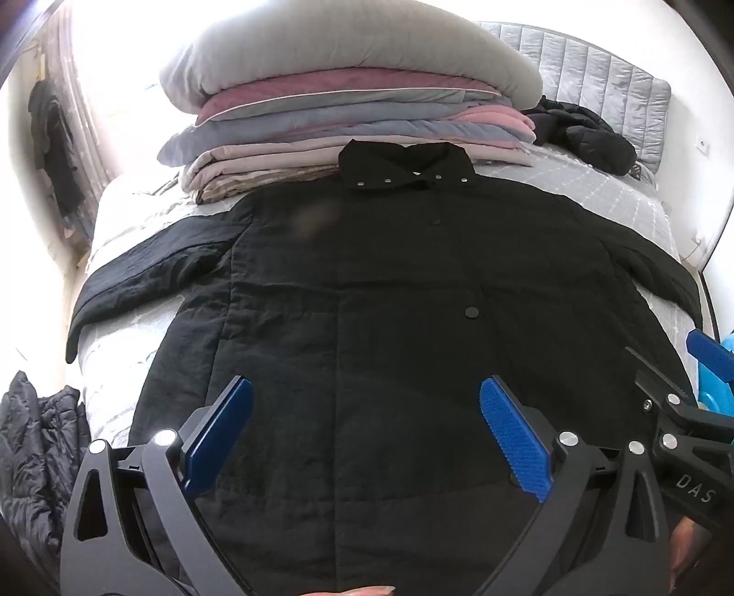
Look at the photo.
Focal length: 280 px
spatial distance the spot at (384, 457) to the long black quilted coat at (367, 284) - 17.8 centimetres
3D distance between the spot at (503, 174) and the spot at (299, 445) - 65.8 centimetres
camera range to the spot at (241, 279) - 29.5 centimetres
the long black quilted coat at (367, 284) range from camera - 30.0 centimetres
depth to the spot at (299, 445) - 18.1 centimetres
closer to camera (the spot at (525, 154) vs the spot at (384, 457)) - the spot at (384, 457)
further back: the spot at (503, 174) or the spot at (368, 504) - the spot at (503, 174)
